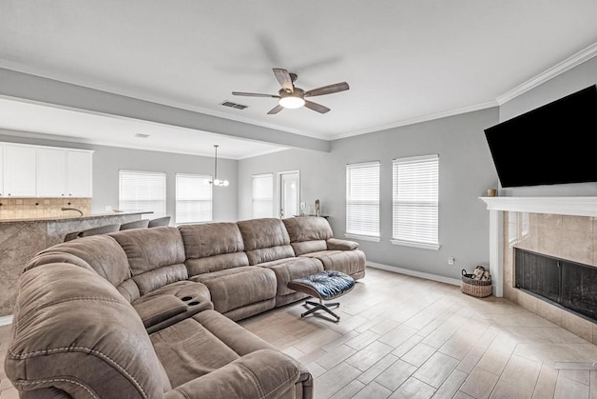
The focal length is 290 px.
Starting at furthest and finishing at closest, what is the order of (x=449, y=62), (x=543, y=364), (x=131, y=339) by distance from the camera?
(x=449, y=62), (x=543, y=364), (x=131, y=339)

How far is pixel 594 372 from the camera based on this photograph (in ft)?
7.33

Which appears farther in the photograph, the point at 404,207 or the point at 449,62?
the point at 404,207

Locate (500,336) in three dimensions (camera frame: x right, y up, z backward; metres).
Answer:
(1.99, -1.35, -2.81)

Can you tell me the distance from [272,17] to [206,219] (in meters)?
7.01

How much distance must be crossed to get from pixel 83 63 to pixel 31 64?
1.72 ft

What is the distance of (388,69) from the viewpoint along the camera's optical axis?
3046 mm

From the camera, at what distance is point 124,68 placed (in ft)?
9.98

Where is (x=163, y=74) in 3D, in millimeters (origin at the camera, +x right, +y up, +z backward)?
(-1521, 1399, -3221)

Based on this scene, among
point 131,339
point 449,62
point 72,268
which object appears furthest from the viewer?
point 449,62

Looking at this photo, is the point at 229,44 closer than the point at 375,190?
Yes

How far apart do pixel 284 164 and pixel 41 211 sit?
17.2 ft

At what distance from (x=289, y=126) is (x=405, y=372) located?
4.33 metres

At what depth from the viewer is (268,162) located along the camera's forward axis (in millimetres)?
7957

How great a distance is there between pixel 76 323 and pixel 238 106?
393 centimetres

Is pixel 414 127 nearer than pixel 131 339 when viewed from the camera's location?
No

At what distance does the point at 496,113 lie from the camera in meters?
3.99

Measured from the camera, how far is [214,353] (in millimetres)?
1624

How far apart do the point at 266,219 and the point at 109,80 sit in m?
2.65

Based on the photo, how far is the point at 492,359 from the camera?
242 cm

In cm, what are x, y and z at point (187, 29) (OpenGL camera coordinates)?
(-91, 140, -236)

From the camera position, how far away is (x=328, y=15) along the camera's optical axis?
2.18 m

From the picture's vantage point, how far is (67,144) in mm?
6100
